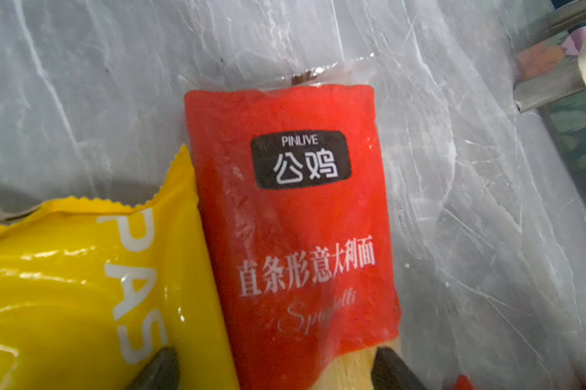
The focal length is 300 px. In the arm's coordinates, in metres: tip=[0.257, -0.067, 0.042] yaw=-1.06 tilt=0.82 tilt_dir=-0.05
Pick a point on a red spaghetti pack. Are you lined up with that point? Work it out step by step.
Red spaghetti pack: at (295, 224)
Going straight down, the gripper lands at: (267, 353)
Offset right in the picture ≈ 0.009 m
Offset up in the picture ≈ 0.042 m
Picture right, in the arm's axes = (cos(yaw), sin(yaw)) = (cos(-1.06), sin(-1.06)) = (0.489, -0.872)
Picture up, in the arm's axes = (-sin(yaw), cos(yaw)) = (0.872, 0.489)
Move = offset right × picture right + offset up × picture up = 0.009 × (0.489, -0.872) + 0.042 × (0.872, 0.489) = (0.041, 0.013) m
Target = tip + move = (0.257, -0.067) + (0.041, 0.013) = (0.298, -0.054) m
Distance to move = √(0.041² + 0.013²) = 0.043 m
Lined up (within 0.02 m)? 0.043 ≥ 0.02, so no
